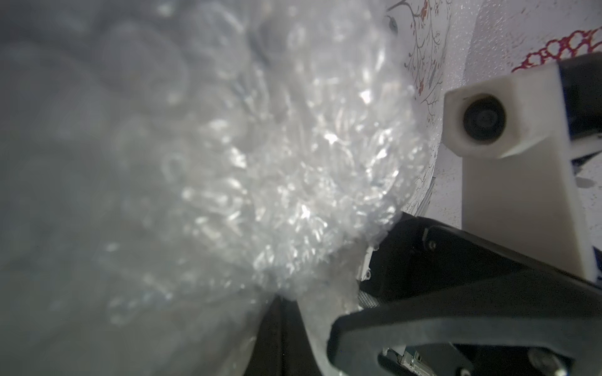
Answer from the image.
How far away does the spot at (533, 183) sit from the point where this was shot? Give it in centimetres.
8.7
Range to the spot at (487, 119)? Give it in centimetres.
8.6
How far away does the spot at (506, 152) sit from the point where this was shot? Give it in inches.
3.3
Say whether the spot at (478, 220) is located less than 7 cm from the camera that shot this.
No.
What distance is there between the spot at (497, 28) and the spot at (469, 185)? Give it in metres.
0.483
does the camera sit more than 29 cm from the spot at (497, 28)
Yes.
